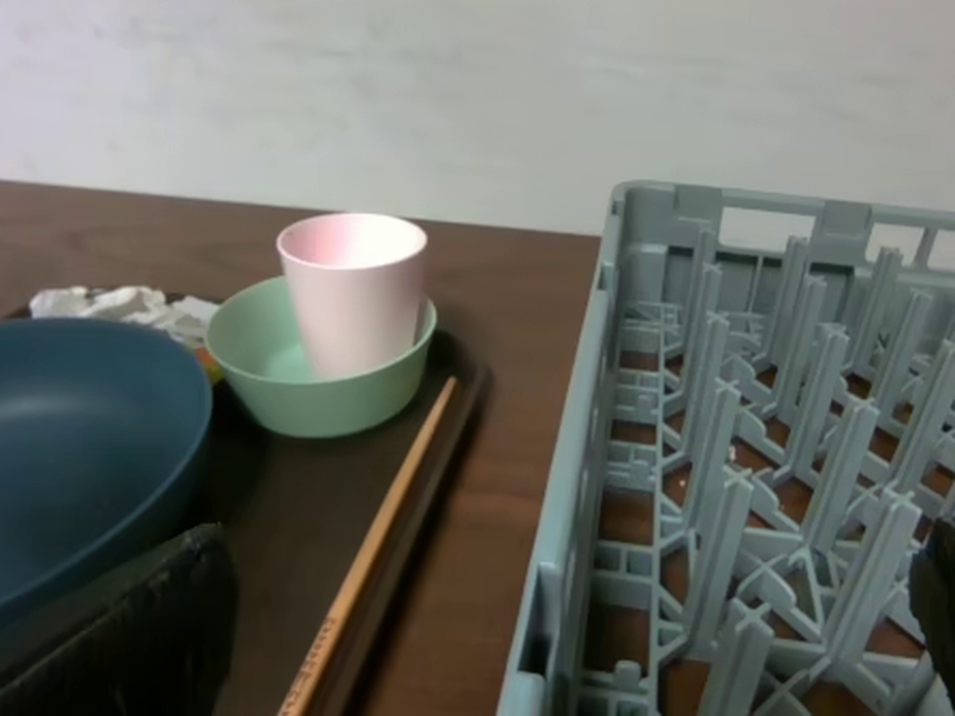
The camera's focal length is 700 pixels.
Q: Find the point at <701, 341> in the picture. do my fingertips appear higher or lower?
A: Lower.
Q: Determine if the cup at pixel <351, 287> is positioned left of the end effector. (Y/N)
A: Y.
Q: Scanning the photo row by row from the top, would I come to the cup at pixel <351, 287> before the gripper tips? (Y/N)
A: Y.
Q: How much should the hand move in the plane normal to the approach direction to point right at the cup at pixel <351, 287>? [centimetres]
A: 10.5 centimetres left / 5.1 centimetres down.
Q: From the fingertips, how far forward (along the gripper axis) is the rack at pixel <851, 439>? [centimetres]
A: 15.4 centimetres.
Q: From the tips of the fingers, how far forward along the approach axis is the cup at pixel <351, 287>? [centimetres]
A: 24.2 centimetres.
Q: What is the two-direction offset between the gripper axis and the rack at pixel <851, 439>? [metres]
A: 0.110 metres right / 0.078 metres down.
